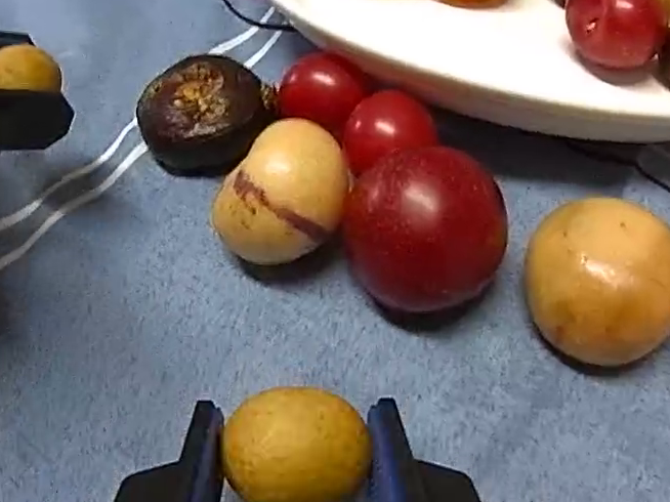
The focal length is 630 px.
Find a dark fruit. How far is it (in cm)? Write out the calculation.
Position in the image: (423, 222)
Edges: (410, 149), (440, 310)
Size in the image = sqrt((440 - 410)^2 + (310 - 149)^2) = 164 px
Real size ≈ 4.0 cm
Distance from the camera = focal length * real size / size in the image = 630 * 4.0 / 164 = 15.4 cm
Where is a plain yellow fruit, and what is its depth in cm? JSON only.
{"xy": [293, 449], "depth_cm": 10.5}
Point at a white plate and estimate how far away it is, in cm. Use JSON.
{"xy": [503, 60], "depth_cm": 22.1}
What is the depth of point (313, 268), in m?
0.17
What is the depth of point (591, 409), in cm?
13.9
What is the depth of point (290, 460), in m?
0.10
